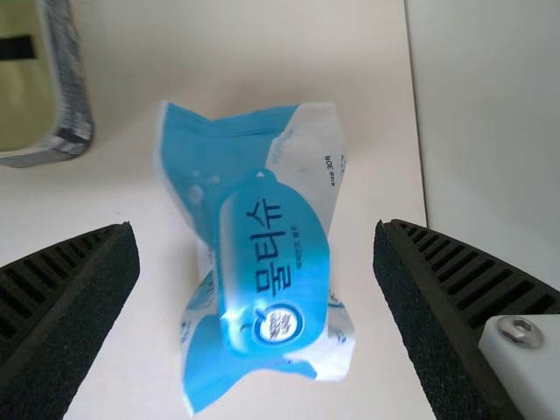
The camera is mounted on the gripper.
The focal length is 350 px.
Question: Point (x=428, y=272) and point (x=298, y=54): how much farther off is the second one, in inches?
Answer: 4.3

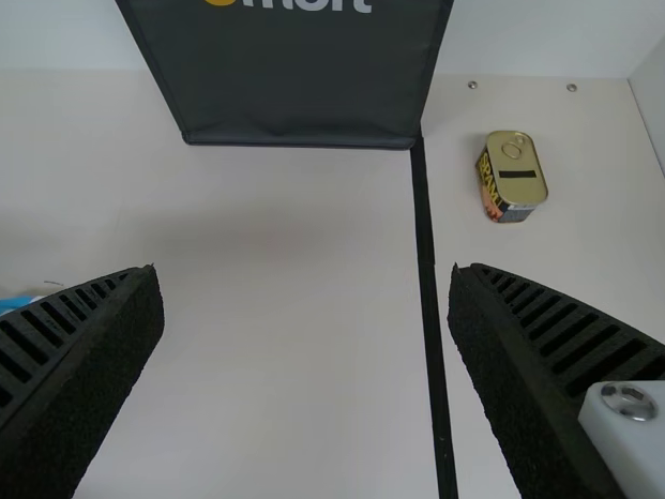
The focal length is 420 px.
Question: Point (x=531, y=379) and point (x=525, y=285): how much farther off is the second one, in inches?
Answer: 1.0

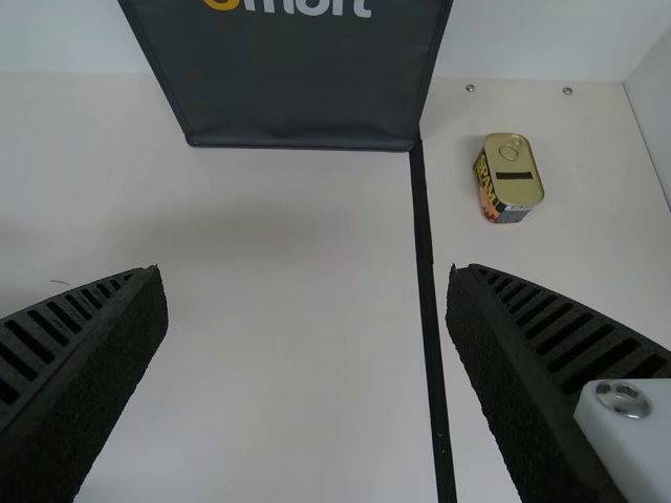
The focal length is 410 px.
Question: Point (x=293, y=466) and point (x=583, y=152): how much farther off is the second one, in inches?
Answer: 6.3

